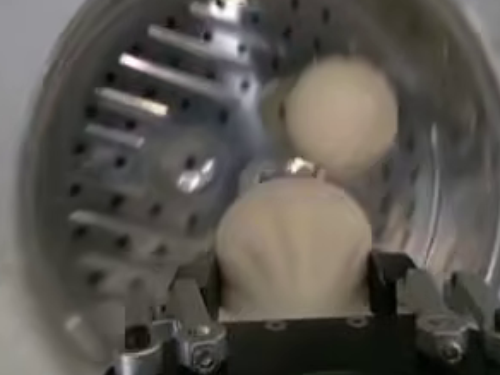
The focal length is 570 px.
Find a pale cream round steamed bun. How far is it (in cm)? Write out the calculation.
Location: (339, 103)
Edges: (301, 74), (381, 154)
Size in pixels = sqrt((381 - 301)^2 + (154 - 74)^2) = 113 px
Real size ≈ 7.4 cm
Depth = focal length * real size / size in pixels = 570 * 7.4 / 113 = 37.3 cm
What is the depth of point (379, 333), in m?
0.156
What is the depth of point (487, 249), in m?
0.369
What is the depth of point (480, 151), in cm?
38.0
